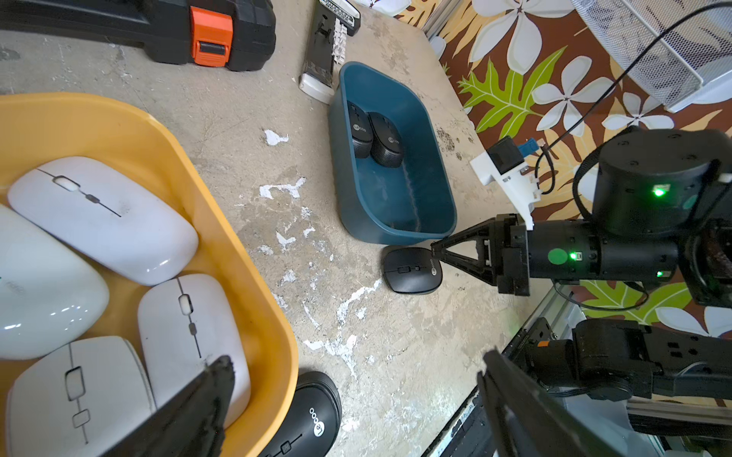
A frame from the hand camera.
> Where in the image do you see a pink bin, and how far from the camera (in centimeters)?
I don't see the pink bin anywhere in the frame.
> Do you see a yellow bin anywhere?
yes
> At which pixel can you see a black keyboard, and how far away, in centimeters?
The camera can't see the black keyboard from here.
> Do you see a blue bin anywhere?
yes
